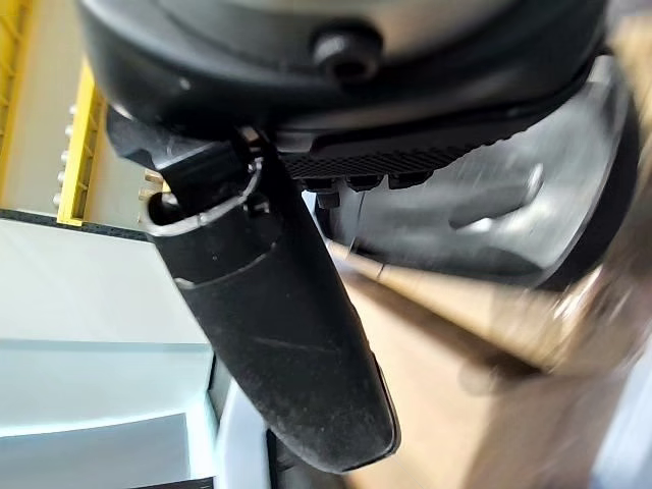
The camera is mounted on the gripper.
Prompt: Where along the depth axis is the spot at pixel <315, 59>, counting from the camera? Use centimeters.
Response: The spot at pixel <315, 59> sits about 4.2 cm away.

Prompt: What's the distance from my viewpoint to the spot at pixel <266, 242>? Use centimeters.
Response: Around 5.5 cm.

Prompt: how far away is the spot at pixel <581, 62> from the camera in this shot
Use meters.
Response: I'd estimate 0.048 m.

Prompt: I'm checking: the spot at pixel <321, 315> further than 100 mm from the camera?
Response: Nope.

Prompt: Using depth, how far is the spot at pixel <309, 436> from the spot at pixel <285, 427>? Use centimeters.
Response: 0.7 cm

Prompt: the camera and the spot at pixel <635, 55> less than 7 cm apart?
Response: Nope.

